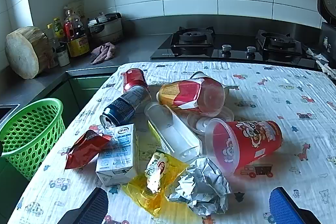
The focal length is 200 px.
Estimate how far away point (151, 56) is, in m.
0.801
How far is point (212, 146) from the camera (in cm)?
34.1
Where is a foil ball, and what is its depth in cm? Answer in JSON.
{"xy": [204, 188], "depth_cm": 24.8}
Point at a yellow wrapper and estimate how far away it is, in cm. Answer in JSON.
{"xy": [155, 181], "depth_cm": 26.0}
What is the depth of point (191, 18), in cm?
104.9
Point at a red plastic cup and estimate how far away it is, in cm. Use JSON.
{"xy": [246, 143], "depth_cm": 27.5}
